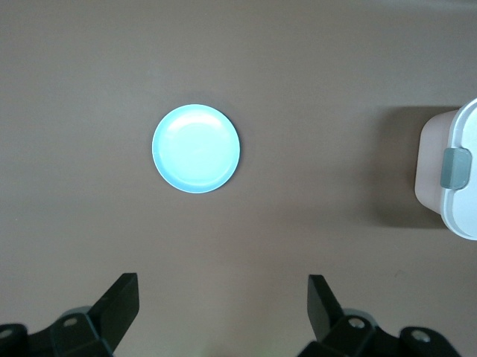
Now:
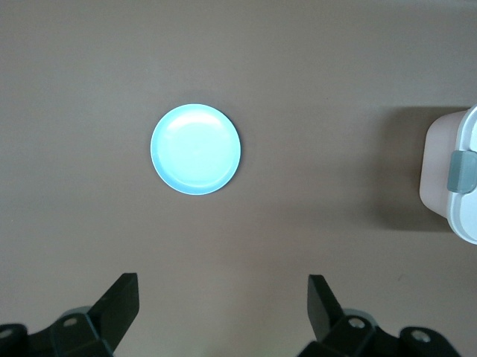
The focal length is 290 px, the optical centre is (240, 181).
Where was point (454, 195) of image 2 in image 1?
[447, 191]
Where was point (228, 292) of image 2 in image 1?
[228, 289]
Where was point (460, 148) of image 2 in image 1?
[452, 145]
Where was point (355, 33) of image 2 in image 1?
[350, 35]
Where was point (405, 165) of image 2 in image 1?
[400, 163]
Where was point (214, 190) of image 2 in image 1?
[214, 189]
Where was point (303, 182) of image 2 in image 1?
[301, 180]
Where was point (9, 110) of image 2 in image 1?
[14, 111]
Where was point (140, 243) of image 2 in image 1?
[142, 241]
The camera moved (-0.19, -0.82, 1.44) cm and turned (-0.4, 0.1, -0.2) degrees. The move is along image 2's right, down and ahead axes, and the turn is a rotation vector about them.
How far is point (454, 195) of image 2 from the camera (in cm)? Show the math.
In image 1: (447, 191)
Lens distortion: small
With the camera's turn undone = (447, 191) rotated by (0.4, -0.1, 0.2) degrees = (446, 190)
Parallax in x = 446 − 454 = -8 px, too small to triangulate
Estimated depth ≈ 44.9 cm
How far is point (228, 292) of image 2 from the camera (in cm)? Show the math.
In image 1: (228, 289)
Lens distortion: small
With the camera's turn undone = (228, 289) rotated by (0.4, -0.1, 0.2) degrees = (227, 287)
Parallax in y = 287 − 292 = -5 px, too small to triangulate
Estimated depth ≈ 65.7 cm
